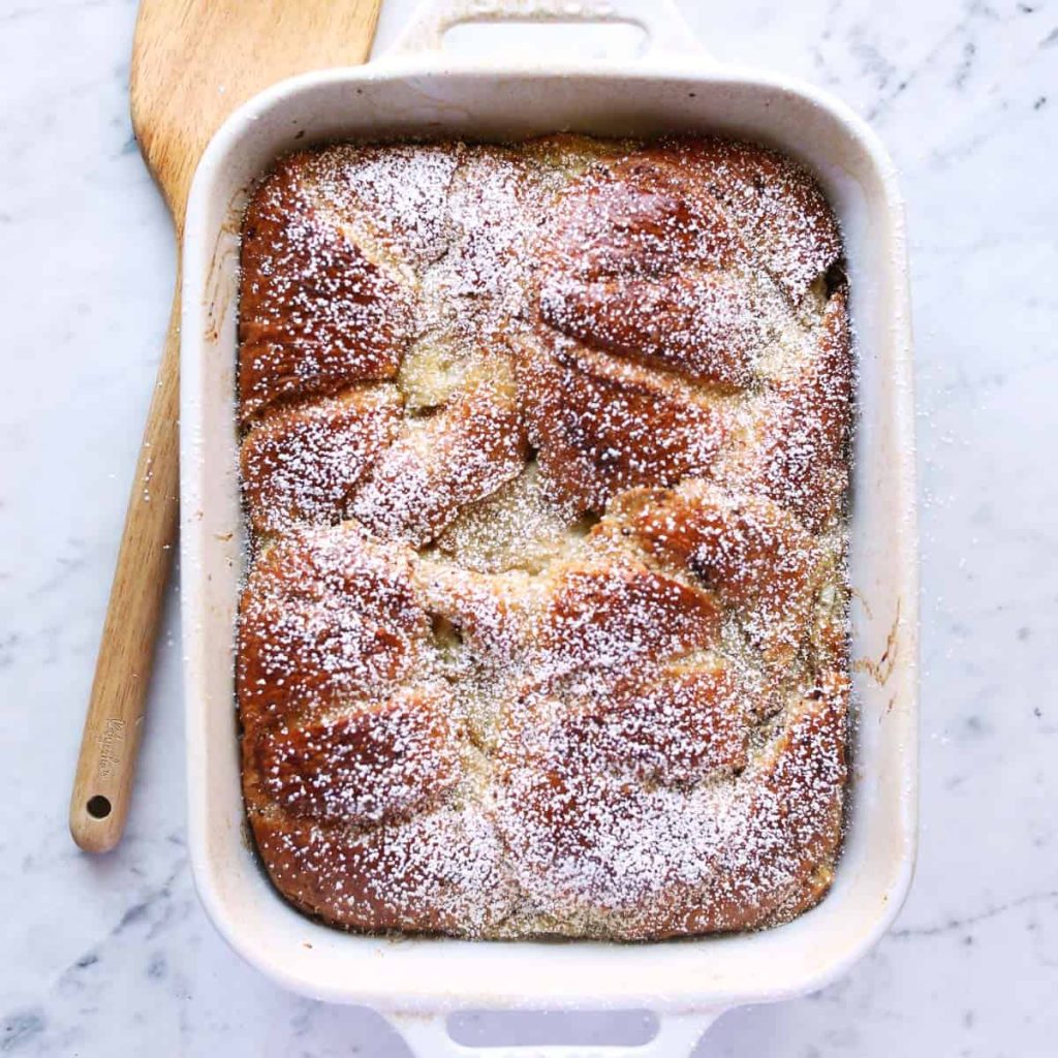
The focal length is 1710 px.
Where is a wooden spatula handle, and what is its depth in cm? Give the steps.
Position in the image: (129, 621)
Edges: (91, 849), (176, 296)
Size in pixels = sqrt((176 - 91)^2 + (849 - 296)^2) = 559 px
Real size ≈ 19.6 cm
Depth = focal length * real size / size in pixels = 1710 * 19.6 / 559 = 60.0 cm
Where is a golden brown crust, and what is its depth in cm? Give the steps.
Position in the image: (547, 534)
Edges: (534, 141), (560, 934)
Size in pixels = sqrt((560 - 534)^2 + (934 - 141)^2) = 793 px
Real size ≈ 25.2 cm
Depth = focal length * real size / size in pixels = 1710 * 25.2 / 793 = 54.3 cm
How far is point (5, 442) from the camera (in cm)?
61.5
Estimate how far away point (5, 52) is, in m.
0.62
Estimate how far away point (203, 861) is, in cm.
53.2
